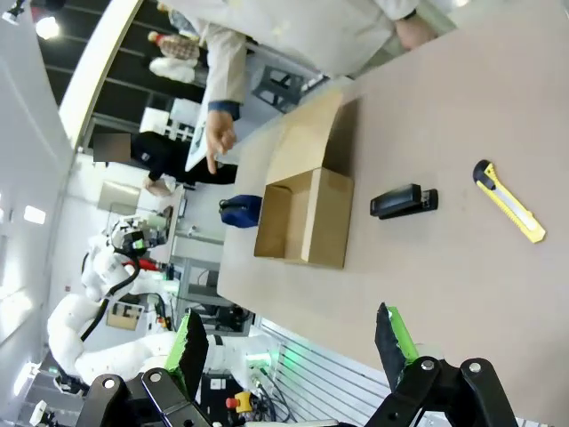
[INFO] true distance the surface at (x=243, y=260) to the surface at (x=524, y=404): 0.908 metres
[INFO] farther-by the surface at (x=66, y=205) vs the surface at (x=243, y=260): 4.024 metres
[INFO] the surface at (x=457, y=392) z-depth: 0.087 metres
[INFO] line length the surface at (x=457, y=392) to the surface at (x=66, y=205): 6.490 metres
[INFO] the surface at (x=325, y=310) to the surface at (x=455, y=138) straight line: 0.411 metres
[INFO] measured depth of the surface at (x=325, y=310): 0.642 metres
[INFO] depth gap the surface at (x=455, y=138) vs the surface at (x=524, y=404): 0.180 metres
